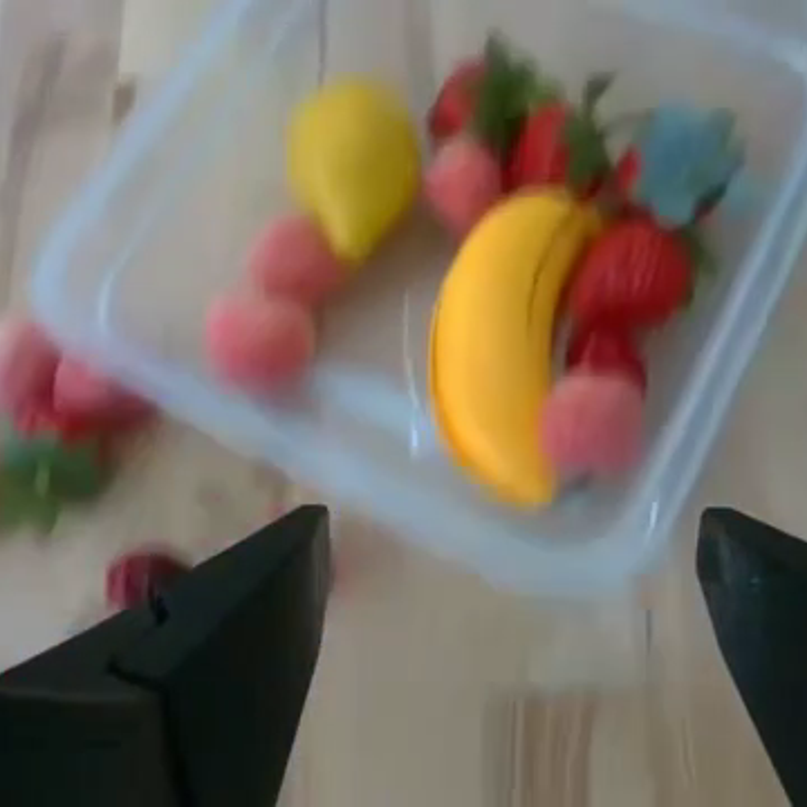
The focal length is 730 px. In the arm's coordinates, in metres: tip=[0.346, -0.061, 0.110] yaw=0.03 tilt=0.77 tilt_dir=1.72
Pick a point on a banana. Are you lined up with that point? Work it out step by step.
Banana: pixel (492, 335)
Spot straight below the gripper: (531, 625)
Error right in the picture ≈ -0.006 m
Error up in the picture ≈ 0.071 m
Picture right, in the arm's axes = (cos(yaw), sin(yaw)) = (cos(0.03), sin(0.03)) = (1.000, 0.030)
Picture up, in the arm's axes = (-sin(yaw), cos(yaw)) = (-0.030, 1.000)
Move = error right × picture right + error up × picture up = -0.006 × (1.000, 0.030) + 0.071 × (-0.030, 1.000) = (-0.008, 0.071) m
New position = tip + move = (0.346, -0.061) + (-0.008, 0.071) = (0.338, 0.010) m
Distance to move = √((-0.008)² + 0.071²) = 0.071 m
Lined up (within 0.02 m)? 0.071 ≥ 0.02, so no
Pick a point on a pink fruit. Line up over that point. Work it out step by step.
Pink fruit: pixel (297, 270)
Spot straight below the gripper: (531, 625)
Error right in the picture ≈ -0.067 m
Error up in the picture ≈ 0.105 m
Picture right, in the arm's axes = (cos(yaw), sin(yaw)) = (cos(0.03), sin(0.03)) = (1.000, 0.030)
Picture up, in the arm's axes = (-sin(yaw), cos(yaw)) = (-0.030, 1.000)
Move = error right × picture right + error up × picture up = -0.067 × (1.000, 0.030) + 0.105 × (-0.030, 1.000) = (-0.070, 0.103) m
New position = tip + move = (0.346, -0.061) + (-0.070, 0.103) = (0.276, 0.042) m
Distance to move = √((-0.070)² + 0.103²) = 0.125 m
Lined up already (within 0.02 m)? 0.125 ≥ 0.02, so no
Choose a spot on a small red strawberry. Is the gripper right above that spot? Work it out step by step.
Small red strawberry: pixel (601, 355)
Spot straight below the gripper: (531, 625)
Error right in the picture ≈ 0.023 m
Error up in the picture ≈ 0.068 m
Picture right, in the arm's axes = (cos(yaw), sin(yaw)) = (cos(0.03), sin(0.03)) = (1.000, 0.030)
Picture up, in the arm's axes = (-sin(yaw), cos(yaw)) = (-0.030, 1.000)
Move = error right × picture right + error up × picture up = 0.023 × (1.000, 0.030) + 0.068 × (-0.030, 1.000) = (0.021, 0.069) m
New position = tip + move = (0.346, -0.061) + (0.021, 0.069) = (0.367, 0.008) m
Distance to move = √(0.021² + 0.069²) = 0.072 m
Lined up (within 0.02 m)? 0.072 ≥ 0.02, so no
